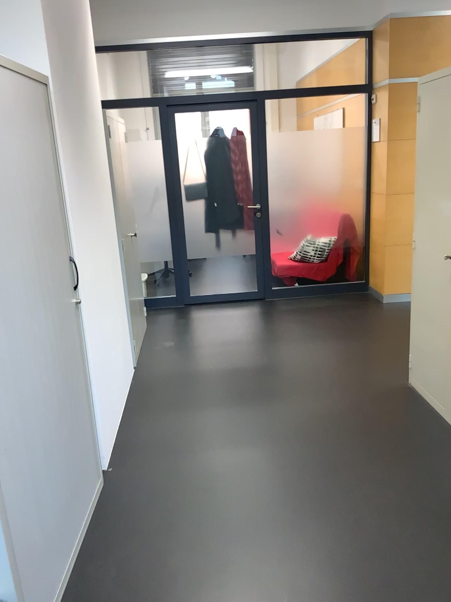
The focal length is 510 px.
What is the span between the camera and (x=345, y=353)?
13.2 feet

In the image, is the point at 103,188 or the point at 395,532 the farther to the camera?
the point at 103,188

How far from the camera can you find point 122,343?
368 cm

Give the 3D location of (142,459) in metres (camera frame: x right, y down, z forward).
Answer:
(-0.44, 0.84, 2.75)

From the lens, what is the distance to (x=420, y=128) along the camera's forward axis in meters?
2.90

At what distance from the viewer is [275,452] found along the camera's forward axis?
2.74 meters

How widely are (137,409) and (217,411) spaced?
0.52m

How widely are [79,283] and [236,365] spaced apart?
1.83 m

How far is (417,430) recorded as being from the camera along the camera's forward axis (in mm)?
2838

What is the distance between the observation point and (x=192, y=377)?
12.3 feet

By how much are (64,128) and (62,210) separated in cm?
58

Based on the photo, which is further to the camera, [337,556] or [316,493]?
[316,493]

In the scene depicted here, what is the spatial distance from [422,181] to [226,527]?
7.05ft

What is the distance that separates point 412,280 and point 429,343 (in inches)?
18.0

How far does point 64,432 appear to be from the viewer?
2.07 meters

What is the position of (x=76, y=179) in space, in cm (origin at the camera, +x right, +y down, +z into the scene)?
(-76, -62, 262)

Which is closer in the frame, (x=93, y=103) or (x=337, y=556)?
(x=337, y=556)

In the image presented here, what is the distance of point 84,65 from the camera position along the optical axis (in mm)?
2918

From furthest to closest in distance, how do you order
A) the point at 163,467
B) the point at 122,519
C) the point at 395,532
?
the point at 163,467 > the point at 122,519 > the point at 395,532

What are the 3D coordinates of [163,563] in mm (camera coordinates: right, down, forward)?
(-240, 1025, 2023)

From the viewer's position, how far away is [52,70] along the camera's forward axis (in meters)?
2.50

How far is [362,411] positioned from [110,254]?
1868 mm

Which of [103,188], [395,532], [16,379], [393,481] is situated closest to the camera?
[16,379]
